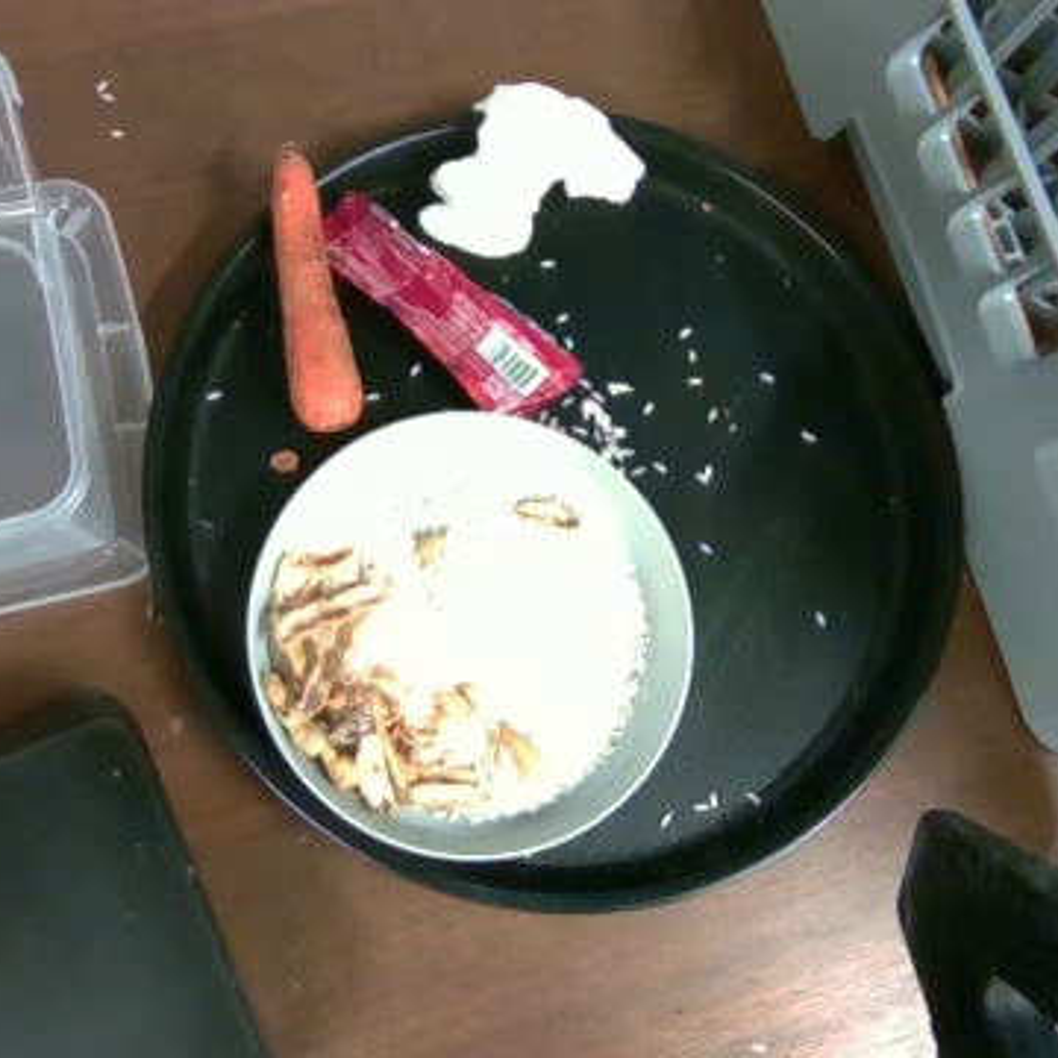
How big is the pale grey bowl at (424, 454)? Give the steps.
Real span ≈ 18.6 cm
Edge pixels: (470, 412), (470, 859)
Apparent span = 859 - 412 = 447 px
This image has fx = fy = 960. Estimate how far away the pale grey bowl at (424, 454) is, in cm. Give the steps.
Depth = focal length × real span / apparent span = 960 × 18.6 / 447 = 39.9 cm
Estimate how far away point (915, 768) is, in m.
0.430
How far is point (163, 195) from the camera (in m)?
0.450
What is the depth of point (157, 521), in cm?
39.9
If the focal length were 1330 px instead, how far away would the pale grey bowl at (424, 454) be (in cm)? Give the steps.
Depth = focal length × real span / apparent span = 1330 × 18.6 / 447 = 55.3 cm
